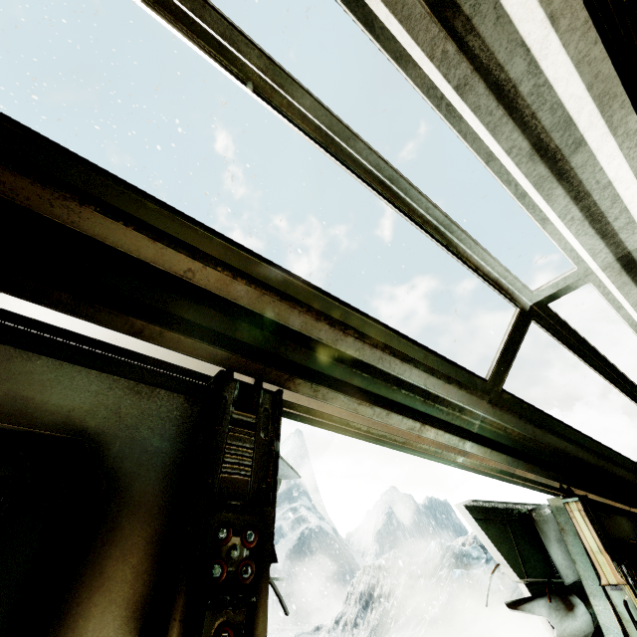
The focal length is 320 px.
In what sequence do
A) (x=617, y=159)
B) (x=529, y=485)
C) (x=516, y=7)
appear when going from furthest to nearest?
(x=529, y=485)
(x=617, y=159)
(x=516, y=7)

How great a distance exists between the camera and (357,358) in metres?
1.76

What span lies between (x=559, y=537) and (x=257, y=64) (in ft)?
15.5

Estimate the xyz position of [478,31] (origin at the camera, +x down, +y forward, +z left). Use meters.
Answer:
(-1.09, 1.21, -0.61)

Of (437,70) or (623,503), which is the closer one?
(437,70)

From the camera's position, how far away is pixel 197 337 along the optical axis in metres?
1.37

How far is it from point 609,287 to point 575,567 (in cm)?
287

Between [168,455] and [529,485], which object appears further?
[529,485]

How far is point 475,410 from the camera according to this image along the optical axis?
7.55 feet

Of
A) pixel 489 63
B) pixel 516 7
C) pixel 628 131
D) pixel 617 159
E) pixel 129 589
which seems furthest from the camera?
pixel 617 159

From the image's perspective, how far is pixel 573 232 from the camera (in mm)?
1896

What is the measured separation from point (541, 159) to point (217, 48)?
5.10 feet

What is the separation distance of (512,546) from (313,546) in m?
48.7

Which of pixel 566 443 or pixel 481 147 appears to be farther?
pixel 566 443

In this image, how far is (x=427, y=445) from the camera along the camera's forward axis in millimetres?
2137

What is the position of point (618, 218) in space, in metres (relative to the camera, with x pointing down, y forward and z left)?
(-0.57, 1.83, -1.72)

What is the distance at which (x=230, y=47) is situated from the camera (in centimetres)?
124

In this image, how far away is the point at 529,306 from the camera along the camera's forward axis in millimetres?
2371

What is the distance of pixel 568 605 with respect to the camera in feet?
9.64

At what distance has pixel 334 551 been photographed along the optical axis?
43.7 metres

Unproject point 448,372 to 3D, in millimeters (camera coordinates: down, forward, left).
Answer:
(359, 2107, -859)

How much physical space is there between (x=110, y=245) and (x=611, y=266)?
285 cm

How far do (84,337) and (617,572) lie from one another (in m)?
4.12
